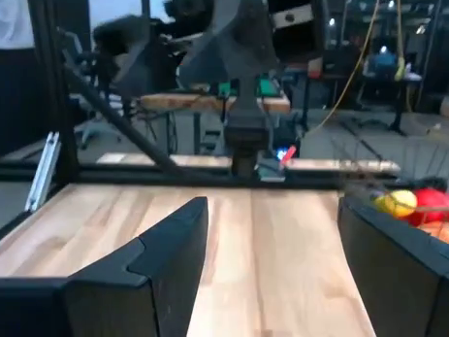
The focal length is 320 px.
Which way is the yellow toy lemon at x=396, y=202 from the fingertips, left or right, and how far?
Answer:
Right: 203 mm
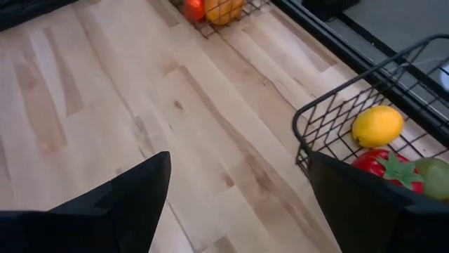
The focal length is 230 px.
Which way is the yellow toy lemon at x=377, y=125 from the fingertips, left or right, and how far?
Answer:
Right: 184 mm
